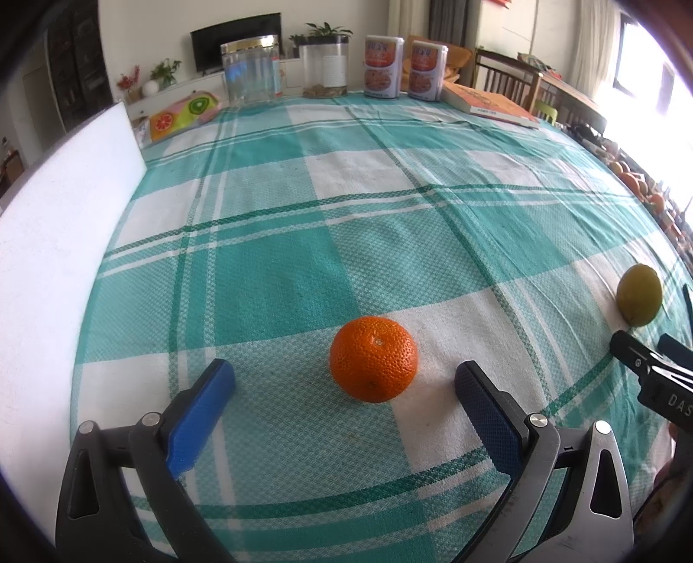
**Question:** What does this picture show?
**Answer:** A gripper with two open jaws is positioned around an orange citrus fruit on a table covered with a teal and white checked cloth, with jars, canisters and other items in the background.

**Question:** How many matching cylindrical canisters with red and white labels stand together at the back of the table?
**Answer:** There are two matching canisters.

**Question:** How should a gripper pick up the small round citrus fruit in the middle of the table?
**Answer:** Close the jaws gently around its sides so that it is held without being squashed.

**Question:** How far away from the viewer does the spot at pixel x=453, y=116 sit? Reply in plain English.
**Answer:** About 336 mm.

